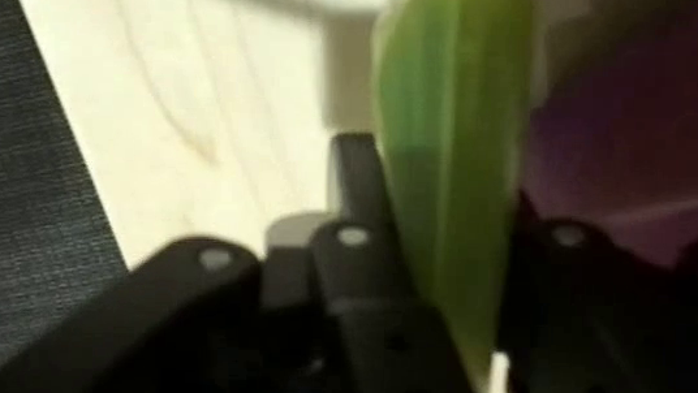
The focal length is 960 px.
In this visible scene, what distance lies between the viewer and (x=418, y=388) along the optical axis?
95 millimetres

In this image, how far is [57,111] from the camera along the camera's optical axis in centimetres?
107.2

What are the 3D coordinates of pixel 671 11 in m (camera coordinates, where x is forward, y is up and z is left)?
(0.199, 0.038, -0.065)

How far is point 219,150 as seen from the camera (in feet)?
0.690

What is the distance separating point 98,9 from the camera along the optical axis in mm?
188

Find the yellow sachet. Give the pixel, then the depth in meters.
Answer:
(453, 81), 0.129 meters

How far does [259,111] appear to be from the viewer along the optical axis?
0.205 metres

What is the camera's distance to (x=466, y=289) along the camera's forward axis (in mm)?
137

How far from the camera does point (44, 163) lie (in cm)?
111.4

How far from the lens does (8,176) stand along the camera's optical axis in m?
1.120

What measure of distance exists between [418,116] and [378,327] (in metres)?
0.040

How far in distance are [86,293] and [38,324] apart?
8.8 centimetres

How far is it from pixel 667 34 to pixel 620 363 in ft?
0.329

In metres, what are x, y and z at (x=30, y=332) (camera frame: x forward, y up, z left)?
(1.266, -0.183, 0.428)

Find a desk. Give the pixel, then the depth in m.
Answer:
(211, 81), 0.200 m

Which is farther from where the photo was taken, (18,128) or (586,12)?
(18,128)

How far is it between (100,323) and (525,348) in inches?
2.52

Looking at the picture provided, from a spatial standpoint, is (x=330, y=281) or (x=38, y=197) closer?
(x=330, y=281)

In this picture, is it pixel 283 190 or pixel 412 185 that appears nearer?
pixel 412 185
